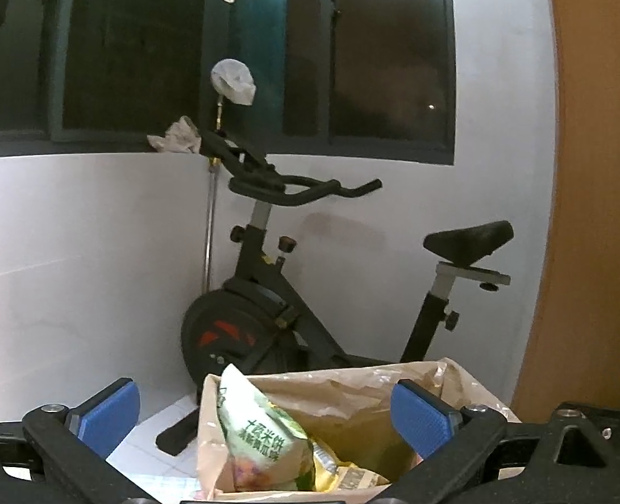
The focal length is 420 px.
Q: Looking at this photo, is the spot at <276, 312> or the spot at <11, 250> farther from where the picture was taken?
A: The spot at <276, 312> lies farther out.
Q: Estimate depth: the spot at <391, 4>.
A: It's about 4.5 feet away.
Q: dist the spot at <517, 267> to the spot at <527, 161>?
A: Somewhere around 1.1 feet.
Q: What is the distance between the camera and the spot at <527, 161>?
A: Roughly 3.8 feet.
Q: The spot at <428, 217> closer than 10 feet to the lens?
A: Yes.
Q: Would the spot at <517, 267> be more than 2 feet from the camera in this shot?
A: Yes.
Q: Measure the spot at <446, 157> to the spot at <391, 4>, straight line.
A: Roughly 2.1 feet in a straight line.
